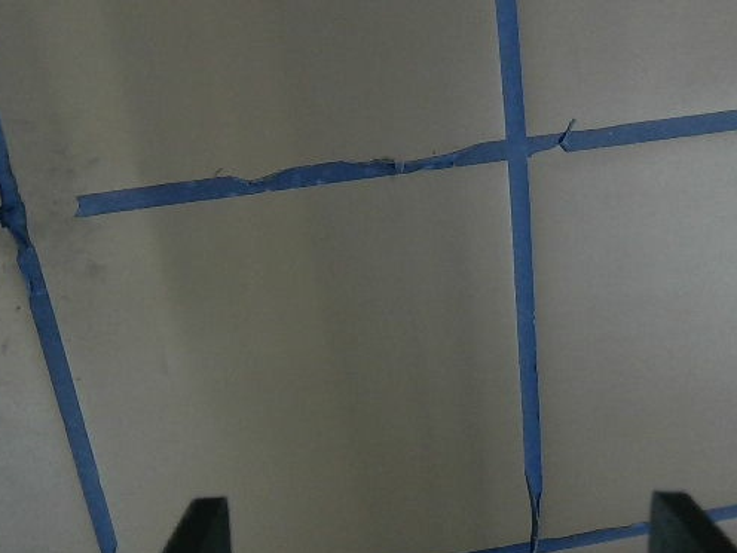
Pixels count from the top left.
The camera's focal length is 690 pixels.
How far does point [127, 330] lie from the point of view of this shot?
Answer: 347 millimeters
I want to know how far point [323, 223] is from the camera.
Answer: 337 millimeters
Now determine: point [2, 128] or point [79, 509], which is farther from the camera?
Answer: point [79, 509]
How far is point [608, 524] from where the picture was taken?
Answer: 412 millimeters
